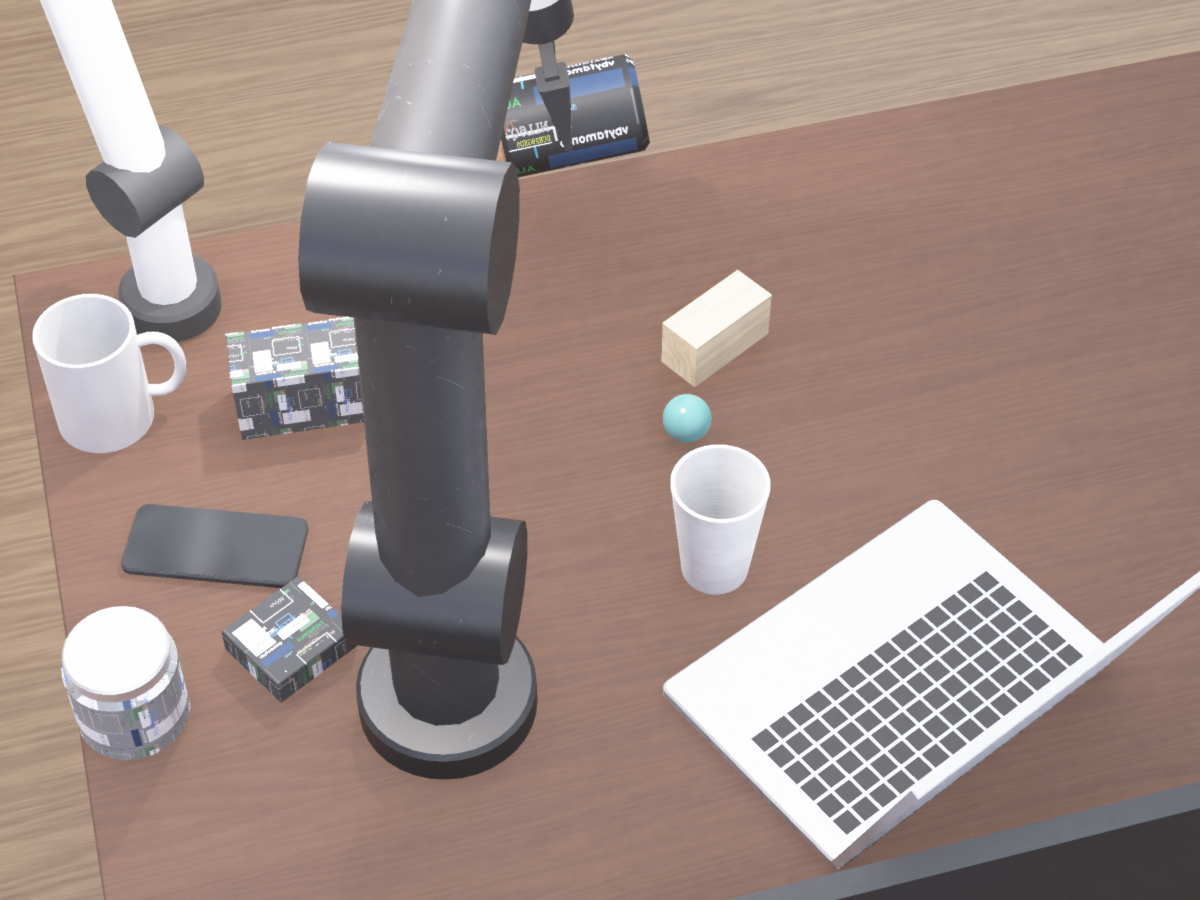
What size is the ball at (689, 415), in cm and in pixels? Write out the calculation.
Physical size ≈ 4.1 cm
Edge pixels: (670, 435), (703, 402)
Size in pixels = √((703 - 670)² + (435 - 402)²) = 47 px
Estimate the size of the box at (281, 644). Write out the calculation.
Physical size ≈ 8.5 cm
Edge pixels: (247, 670), (331, 607)
Size in pixels = √((331 - 247)² + (670 - 607)²) = 105 px
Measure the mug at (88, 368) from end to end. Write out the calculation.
Physical size ≈ 12.9 cm
Edge pixels: (34, 330), (153, 414)
Size in pixels = √((153 - 34)² + (414 - 330)²) = 146 px
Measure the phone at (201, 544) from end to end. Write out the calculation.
Physical size ≈ 15.1 cm
Edge pixels: (128, 538), (302, 553)
Size in pixels = √((302 - 128)² + (553 - 538)²) = 175 px
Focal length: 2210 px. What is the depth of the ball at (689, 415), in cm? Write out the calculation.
Depth = focal length · physical size / size in pixels = 2210 · 4.1 / 47 = 192.8 cm
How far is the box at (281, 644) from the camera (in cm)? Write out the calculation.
Depth = focal length · physical size / size in pixels = 2210 · 8.5 / 105 = 178.9 cm
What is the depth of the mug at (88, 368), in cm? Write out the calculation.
Depth = focal length · physical size / size in pixels = 2210 · 12.9 / 146 = 195.3 cm
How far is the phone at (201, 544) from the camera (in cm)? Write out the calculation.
Depth = focal length · physical size / size in pixels = 2210 · 15.1 / 175 = 190.7 cm
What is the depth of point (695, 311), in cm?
198.7
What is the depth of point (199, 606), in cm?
184.3
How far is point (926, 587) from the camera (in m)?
1.841
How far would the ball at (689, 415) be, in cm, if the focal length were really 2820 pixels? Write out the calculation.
Depth = focal length · physical size / size in pixels = 2820 · 4.1 / 47 = 246.0 cm
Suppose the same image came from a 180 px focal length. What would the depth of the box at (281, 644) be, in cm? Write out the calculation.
Depth = focal length · physical size / size in pixels = 180 · 8.5 / 105 = 14.6 cm
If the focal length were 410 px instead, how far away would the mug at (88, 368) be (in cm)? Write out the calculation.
Depth = focal length · physical size / size in pixels = 410 · 12.9 / 146 = 36.2 cm
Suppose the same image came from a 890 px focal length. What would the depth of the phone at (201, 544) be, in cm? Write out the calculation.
Depth = focal length · physical size / size in pixels = 890 · 15.1 / 175 = 76.8 cm
